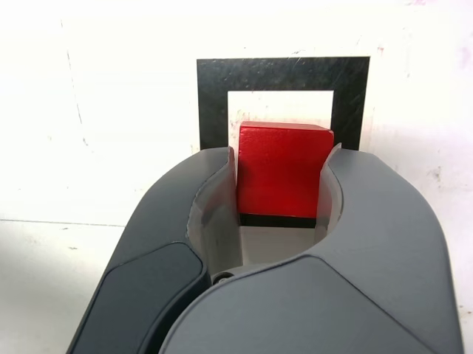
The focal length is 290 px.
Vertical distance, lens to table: 17.7 cm
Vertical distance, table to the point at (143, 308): 12.9 cm
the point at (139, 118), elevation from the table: 0.0 cm
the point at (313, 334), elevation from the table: 13.6 cm
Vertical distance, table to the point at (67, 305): 0.0 cm
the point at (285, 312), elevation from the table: 13.2 cm
